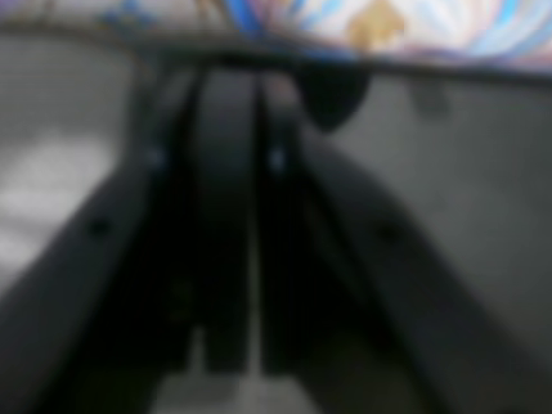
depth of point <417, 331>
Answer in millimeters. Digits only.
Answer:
69
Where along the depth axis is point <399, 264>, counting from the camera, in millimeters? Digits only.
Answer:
79
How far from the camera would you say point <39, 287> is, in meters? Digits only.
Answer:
0.075
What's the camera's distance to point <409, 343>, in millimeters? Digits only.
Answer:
68
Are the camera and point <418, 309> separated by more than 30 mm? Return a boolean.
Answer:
True
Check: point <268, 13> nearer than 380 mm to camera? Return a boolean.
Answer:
True
